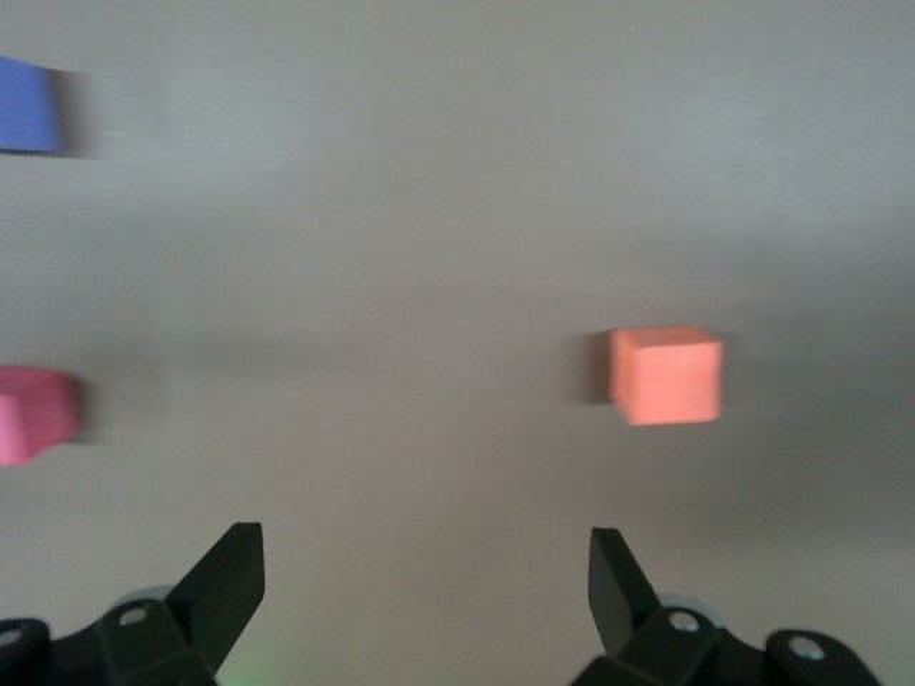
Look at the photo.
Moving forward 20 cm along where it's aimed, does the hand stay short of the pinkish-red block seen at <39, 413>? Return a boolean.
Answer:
True
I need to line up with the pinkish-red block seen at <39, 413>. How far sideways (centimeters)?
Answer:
left 33.3
